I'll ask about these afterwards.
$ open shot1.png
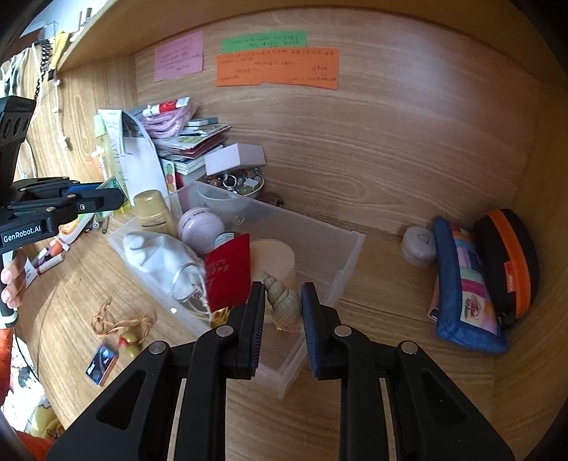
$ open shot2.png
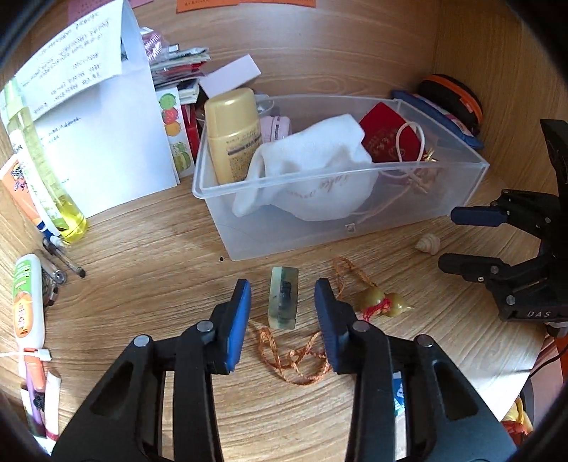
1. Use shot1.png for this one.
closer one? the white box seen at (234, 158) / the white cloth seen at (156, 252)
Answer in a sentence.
Of the white box seen at (234, 158) and the white cloth seen at (156, 252), nearest the camera position is the white cloth.
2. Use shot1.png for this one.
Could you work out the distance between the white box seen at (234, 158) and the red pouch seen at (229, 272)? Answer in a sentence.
The white box seen at (234, 158) and the red pouch seen at (229, 272) are 17.8 centimeters apart.
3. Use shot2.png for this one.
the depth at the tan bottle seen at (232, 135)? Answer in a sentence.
The photo places the tan bottle seen at (232, 135) at a depth of 12.7 centimeters.
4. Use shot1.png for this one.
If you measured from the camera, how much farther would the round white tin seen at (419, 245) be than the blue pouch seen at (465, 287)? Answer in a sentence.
How much farther the round white tin seen at (419, 245) is than the blue pouch seen at (465, 287) from the camera: 10.3 centimeters.
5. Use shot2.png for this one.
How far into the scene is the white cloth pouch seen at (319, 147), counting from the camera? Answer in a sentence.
From where the picture was taken, the white cloth pouch seen at (319, 147) is about 10.0 centimeters away.
